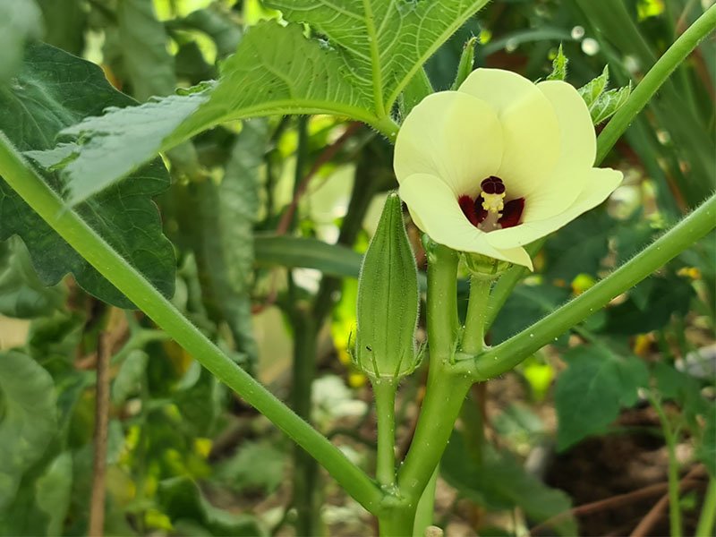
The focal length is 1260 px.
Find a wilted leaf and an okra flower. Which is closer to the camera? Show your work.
Wilted leaf: pixel (231, 234), depth ~ 66.4 cm
Okra flower: pixel (499, 164), depth ~ 42.8 cm
Comparison: 42.8 < 66.4
Closer: okra flower
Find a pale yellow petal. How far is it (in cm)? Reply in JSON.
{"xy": [555, 222], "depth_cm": 39.9}
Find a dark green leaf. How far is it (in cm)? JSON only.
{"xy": [594, 391], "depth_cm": 61.5}
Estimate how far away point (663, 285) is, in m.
0.669
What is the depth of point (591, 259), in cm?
67.9
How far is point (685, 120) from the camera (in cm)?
59.8
